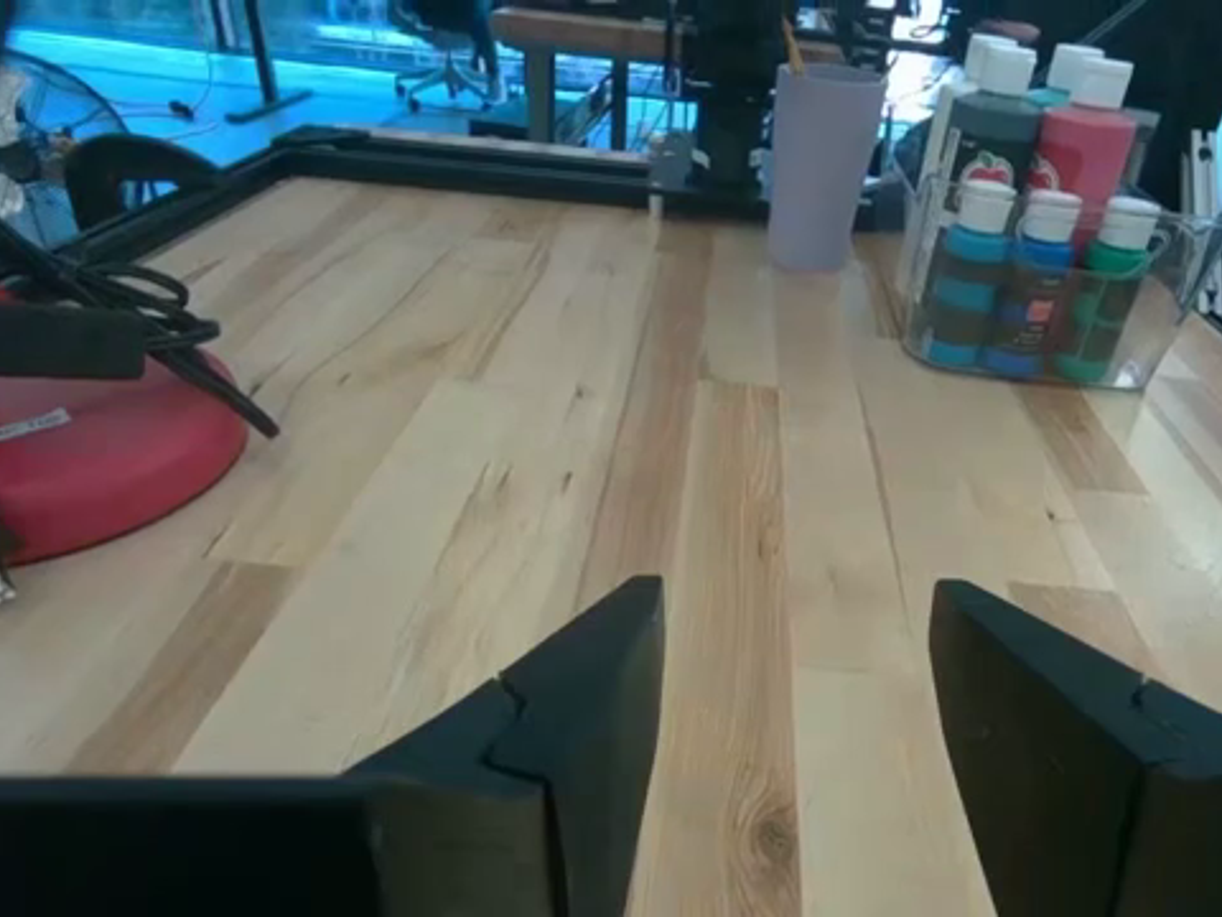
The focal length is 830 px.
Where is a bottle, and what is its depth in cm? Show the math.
Pixel: (1116, 255)
Endpoints: (1073, 381), (1137, 200)
Size in pixels = sqrt((1137 - 1073)^2 + (381 - 200)^2) = 192 px
Real size ≈ 10.2 cm
Depth = focal length * real size / size in pixels = 830 * 10.2 / 192 = 44.1 cm
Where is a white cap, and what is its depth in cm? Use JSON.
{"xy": [1106, 75], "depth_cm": 43.1}
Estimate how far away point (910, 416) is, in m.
0.436
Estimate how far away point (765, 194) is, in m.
0.679
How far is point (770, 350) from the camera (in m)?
0.487
